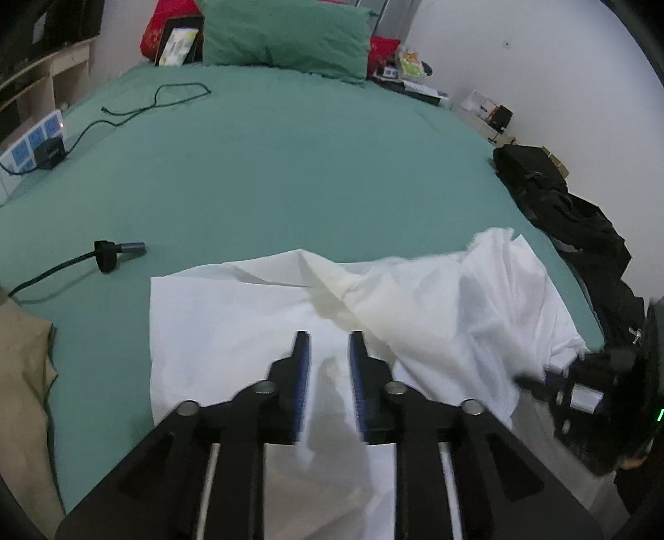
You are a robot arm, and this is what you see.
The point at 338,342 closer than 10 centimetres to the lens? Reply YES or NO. NO
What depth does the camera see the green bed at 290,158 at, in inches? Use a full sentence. The camera is separated from the green bed at 290,158 by 11.7 inches.
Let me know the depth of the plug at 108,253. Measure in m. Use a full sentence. Measured from the camera, the plug at 108,253 is 0.137 metres away.
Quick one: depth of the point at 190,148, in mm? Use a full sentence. The distance from the camera to the point at 190,148 is 265 millimetres.
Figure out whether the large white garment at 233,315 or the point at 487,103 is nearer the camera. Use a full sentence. In the comparison between the point at 487,103 and the large white garment at 233,315, the closer to the camera is the large white garment at 233,315.
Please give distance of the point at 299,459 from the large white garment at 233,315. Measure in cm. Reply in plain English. Straight-line distance, the point at 299,459 to the large white garment at 233,315: 10.1 centimetres.
